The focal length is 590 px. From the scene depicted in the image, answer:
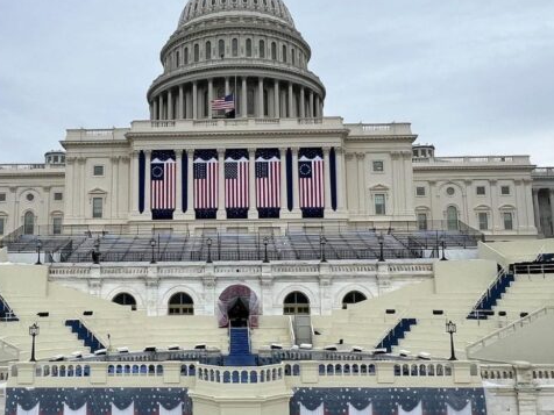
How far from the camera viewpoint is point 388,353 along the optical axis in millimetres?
29836

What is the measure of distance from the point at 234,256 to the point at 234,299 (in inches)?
270

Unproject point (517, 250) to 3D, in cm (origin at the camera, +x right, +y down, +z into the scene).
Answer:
(1841, 331, 4708)

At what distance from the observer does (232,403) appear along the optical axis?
747 inches

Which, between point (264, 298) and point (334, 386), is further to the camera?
point (264, 298)

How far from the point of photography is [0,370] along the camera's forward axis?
72.5ft

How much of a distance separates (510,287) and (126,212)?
151 ft

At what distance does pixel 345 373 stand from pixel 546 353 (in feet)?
39.4

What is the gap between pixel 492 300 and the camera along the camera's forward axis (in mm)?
36652

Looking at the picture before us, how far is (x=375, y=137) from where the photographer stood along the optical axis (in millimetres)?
73637

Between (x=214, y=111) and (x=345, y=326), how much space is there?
46.2m

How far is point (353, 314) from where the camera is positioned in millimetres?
40677

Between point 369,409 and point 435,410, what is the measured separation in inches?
91.7

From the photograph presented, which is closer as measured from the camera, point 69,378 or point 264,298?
point 69,378

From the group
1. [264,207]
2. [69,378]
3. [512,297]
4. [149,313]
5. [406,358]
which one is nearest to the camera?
[69,378]

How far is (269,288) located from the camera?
1710 inches

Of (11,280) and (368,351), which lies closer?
(368,351)

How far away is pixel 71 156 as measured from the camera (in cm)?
7116

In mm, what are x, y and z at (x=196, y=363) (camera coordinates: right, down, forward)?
(-2899, 5579, 20863)

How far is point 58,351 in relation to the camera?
2921cm

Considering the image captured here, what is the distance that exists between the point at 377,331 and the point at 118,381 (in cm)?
1932

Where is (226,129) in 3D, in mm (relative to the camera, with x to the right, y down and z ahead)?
(-6026, -9239, 69354)

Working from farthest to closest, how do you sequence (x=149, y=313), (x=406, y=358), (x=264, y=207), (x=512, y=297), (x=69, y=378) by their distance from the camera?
(x=264, y=207), (x=149, y=313), (x=512, y=297), (x=406, y=358), (x=69, y=378)
